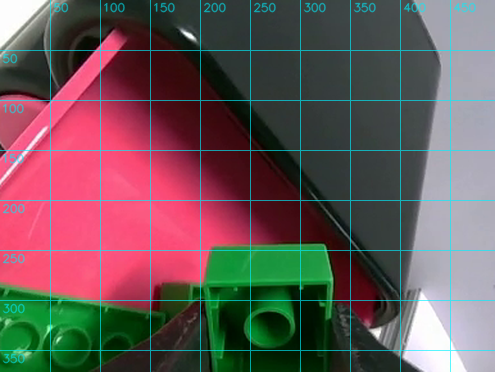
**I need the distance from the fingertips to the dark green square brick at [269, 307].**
Approx. 0.021 m

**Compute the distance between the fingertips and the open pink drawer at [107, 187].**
Approx. 0.080 m

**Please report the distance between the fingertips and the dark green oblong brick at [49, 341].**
Approx. 0.068 m

